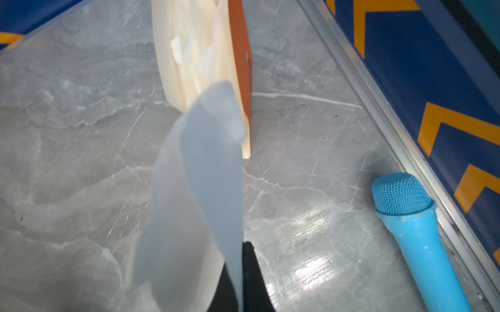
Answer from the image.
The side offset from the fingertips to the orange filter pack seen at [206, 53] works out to 2.6 centimeters to the left.
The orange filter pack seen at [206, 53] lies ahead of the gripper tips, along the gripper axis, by 8.4 centimeters.
